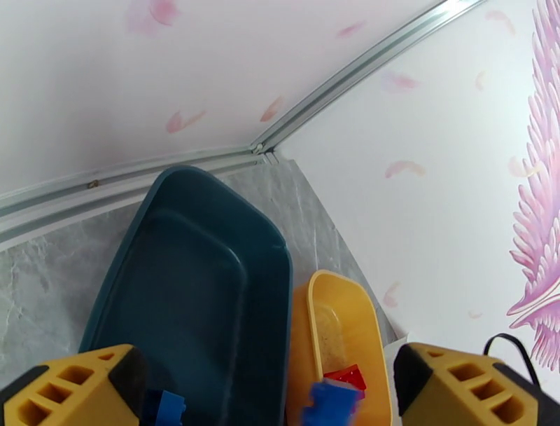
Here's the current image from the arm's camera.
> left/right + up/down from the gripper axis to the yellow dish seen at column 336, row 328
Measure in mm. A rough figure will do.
Right by 96 mm, down by 254 mm.
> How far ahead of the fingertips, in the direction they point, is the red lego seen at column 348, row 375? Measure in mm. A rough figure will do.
127 mm.
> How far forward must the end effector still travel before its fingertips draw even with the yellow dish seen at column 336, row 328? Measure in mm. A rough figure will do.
236 mm.
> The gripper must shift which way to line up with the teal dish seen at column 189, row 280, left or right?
Left.
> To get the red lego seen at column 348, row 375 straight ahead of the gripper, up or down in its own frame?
Down.
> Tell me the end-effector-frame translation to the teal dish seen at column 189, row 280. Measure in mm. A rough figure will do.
Left by 82 mm, down by 95 mm, forward by 161 mm.
